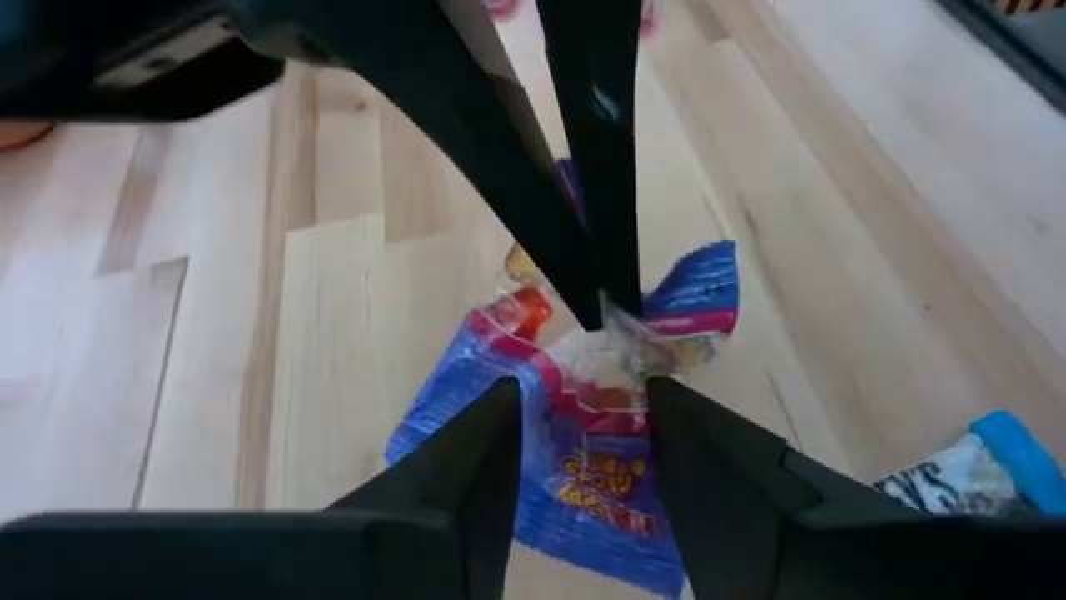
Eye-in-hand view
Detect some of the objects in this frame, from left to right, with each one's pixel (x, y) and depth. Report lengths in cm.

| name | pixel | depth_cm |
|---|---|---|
| blue and white packet | [588, 499] | 10.7 |
| blue and white packet | [996, 469] | 13.9 |

